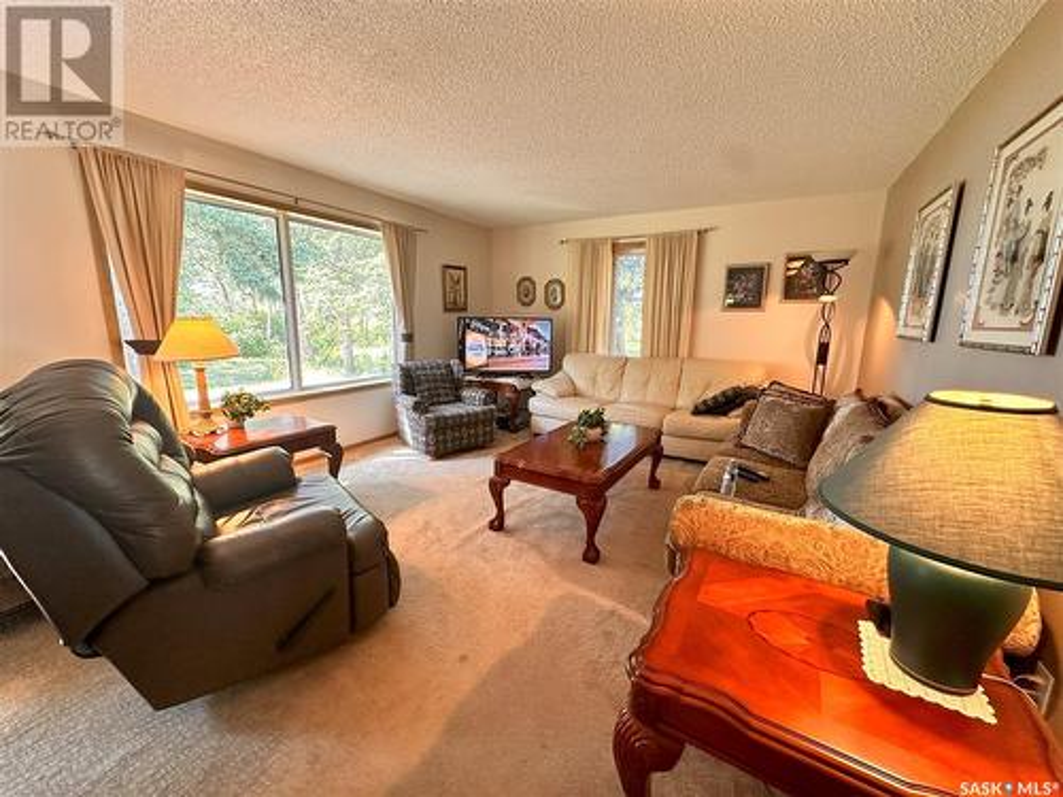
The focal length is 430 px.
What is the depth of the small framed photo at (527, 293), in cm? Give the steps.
Edges: (525, 275), (525, 307)
True size ≈ 39.4 cm
Apparent size = 307 - 275 = 32 px
Depth = focal length * true size / apparent size = 430 * 39.4 / 32 = 529.4 cm
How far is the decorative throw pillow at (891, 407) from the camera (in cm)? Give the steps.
Edges: (873, 395), (894, 422)
True size ≈ 17.6 cm
Apparent size = sqrt((894 - 873)^2 + (422 - 395)^2) = 34 px
Depth = focal length * true size / apparent size = 430 * 17.6 / 34 = 222.6 cm
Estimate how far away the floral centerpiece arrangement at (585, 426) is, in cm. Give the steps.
Edges: (587, 408), (587, 444)
True size ≈ 23.1 cm
Apparent size = 444 - 408 = 36 px
Depth = focal length * true size / apparent size = 430 * 23.1 / 36 = 275.9 cm
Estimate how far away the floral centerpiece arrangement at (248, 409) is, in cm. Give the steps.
Edges: (220, 407), (269, 407)
True size ≈ 29.5 cm
Apparent size = 269 - 220 = 49 px
Depth = focal length * true size / apparent size = 430 * 29.5 / 49 = 258.9 cm
